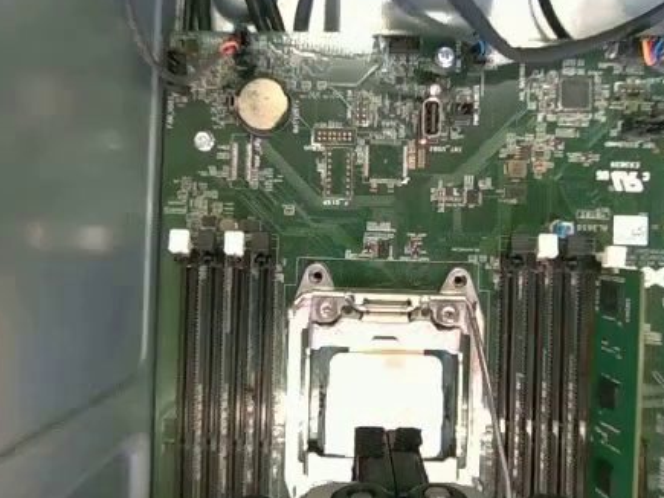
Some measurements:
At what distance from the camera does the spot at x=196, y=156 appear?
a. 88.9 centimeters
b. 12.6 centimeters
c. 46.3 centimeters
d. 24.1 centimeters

d. 24.1 centimeters

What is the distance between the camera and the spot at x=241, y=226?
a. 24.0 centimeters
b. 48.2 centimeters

a. 24.0 centimeters

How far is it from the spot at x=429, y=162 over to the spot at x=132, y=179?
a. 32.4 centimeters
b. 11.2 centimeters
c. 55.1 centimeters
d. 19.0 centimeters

b. 11.2 centimeters

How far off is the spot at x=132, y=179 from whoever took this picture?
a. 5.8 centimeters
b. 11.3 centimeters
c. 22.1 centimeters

c. 22.1 centimeters

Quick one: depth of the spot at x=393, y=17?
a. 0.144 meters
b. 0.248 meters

b. 0.248 meters

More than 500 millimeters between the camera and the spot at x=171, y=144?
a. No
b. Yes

a. No

